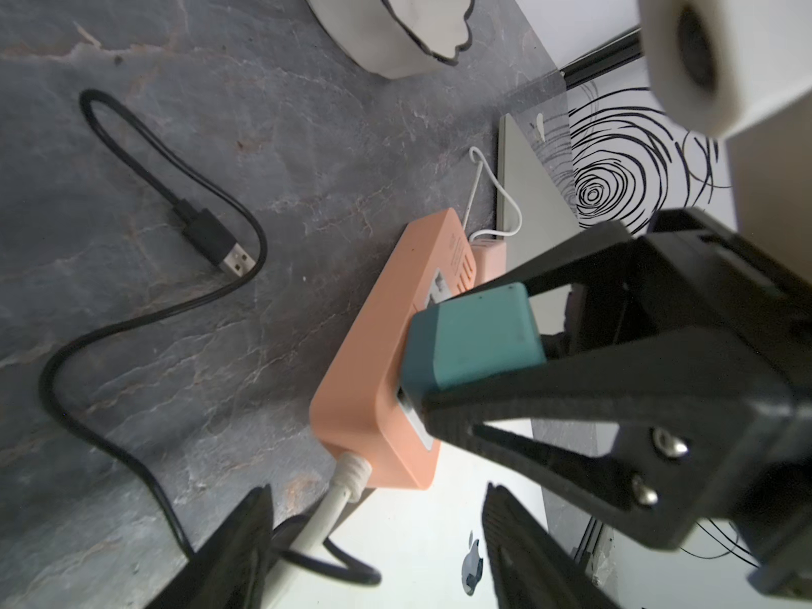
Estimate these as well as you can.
You're looking through the wrist camera. How would you move to aim straight at the teal charger at (472, 337)?
[1] 0.033m left and 0.028m up
[2] 0.033m right and 0.028m up
[3] 0.033m right and 0.028m down
[4] 0.033m left and 0.028m down
[2]
Tool tip moves 0.02m along its heading. Still short of the teal charger at (472, 337) afterwards?
[1] Yes
[2] No
[1]
